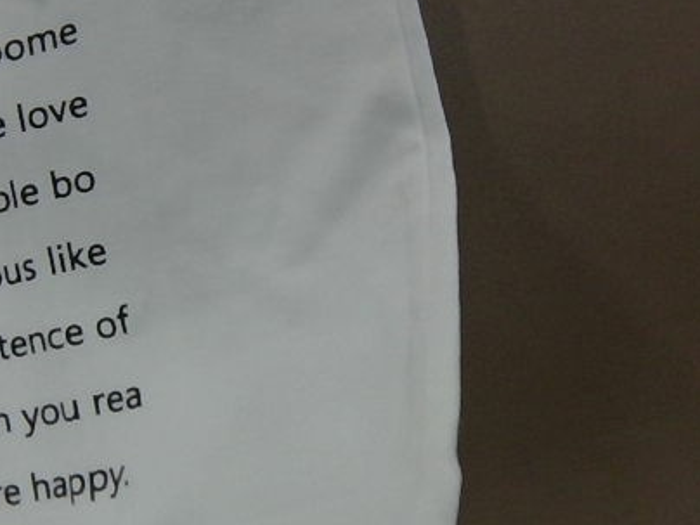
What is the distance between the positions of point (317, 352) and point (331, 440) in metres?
0.025

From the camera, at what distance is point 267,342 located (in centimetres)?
23.1

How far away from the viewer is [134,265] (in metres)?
0.236

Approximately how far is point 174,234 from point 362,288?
58mm

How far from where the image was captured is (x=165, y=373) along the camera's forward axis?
9.23 inches

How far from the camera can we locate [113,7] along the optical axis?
0.778 feet

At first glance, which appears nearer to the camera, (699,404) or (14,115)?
(699,404)

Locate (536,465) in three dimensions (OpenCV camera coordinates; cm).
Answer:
(5.1, 5.6, 22.4)

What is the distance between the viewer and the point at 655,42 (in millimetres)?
221

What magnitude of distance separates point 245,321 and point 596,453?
0.104 metres

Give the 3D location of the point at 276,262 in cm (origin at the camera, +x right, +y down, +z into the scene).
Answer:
(-2.1, 0.0, 23.1)

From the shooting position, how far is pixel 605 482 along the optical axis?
222 millimetres

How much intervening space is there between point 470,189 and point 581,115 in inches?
1.40

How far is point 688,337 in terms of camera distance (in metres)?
0.219

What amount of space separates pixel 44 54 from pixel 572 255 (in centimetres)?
16.6

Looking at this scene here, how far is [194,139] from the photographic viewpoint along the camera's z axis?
23.4 cm

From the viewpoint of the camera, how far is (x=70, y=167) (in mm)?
238

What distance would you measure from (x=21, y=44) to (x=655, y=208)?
0.190 metres

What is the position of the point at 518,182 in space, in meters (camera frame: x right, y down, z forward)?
(0.047, -0.022, 0.225)

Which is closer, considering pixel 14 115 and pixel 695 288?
pixel 695 288
